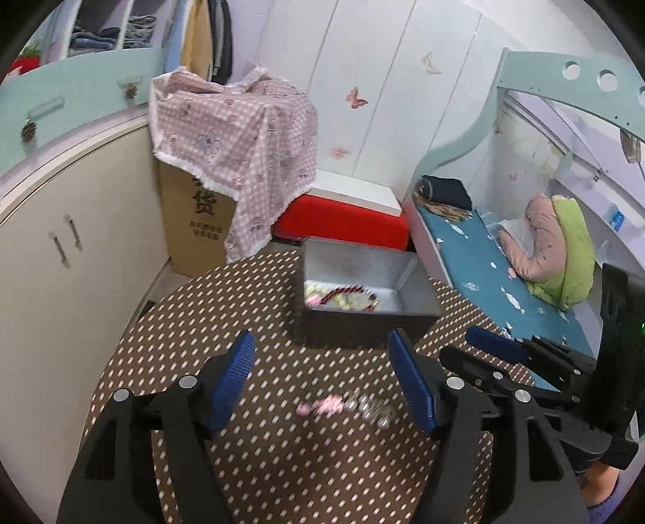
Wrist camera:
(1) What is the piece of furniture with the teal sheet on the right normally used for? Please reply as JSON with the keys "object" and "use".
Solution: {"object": "bed", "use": "sleeping or resting"}
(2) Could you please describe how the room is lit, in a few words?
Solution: Brightly and fairly evenly lit
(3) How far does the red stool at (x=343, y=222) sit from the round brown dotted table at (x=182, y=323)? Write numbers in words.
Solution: One thousand one hundred seventy-seven millimetres.
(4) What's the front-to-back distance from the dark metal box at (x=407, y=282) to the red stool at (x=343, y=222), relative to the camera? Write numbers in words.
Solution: One thousand twenty-five millimetres.
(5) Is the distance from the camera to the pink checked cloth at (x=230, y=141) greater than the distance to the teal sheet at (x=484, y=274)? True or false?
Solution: False.
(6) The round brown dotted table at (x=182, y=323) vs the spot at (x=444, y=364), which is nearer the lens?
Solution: The spot at (x=444, y=364).
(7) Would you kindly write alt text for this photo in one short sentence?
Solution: Robot grippers reach over a brown dotted table holding an open box and beaded trinkets in a bedroom.
